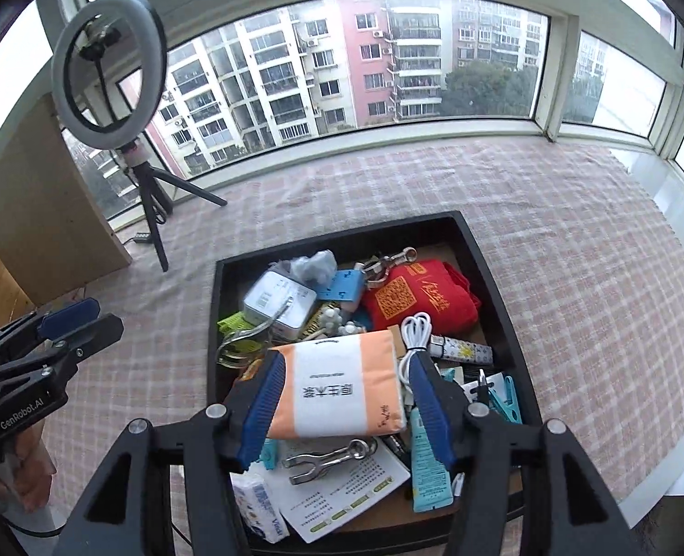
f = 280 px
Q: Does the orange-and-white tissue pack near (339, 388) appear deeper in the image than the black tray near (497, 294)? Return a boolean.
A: false
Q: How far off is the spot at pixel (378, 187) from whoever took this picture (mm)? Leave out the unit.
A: 435
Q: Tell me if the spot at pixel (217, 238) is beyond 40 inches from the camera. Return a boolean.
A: false
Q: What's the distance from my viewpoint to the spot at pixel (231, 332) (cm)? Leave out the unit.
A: 28
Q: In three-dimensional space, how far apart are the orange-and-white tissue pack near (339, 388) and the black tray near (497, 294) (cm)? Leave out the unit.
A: 19
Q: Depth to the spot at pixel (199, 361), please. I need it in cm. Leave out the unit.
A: 32
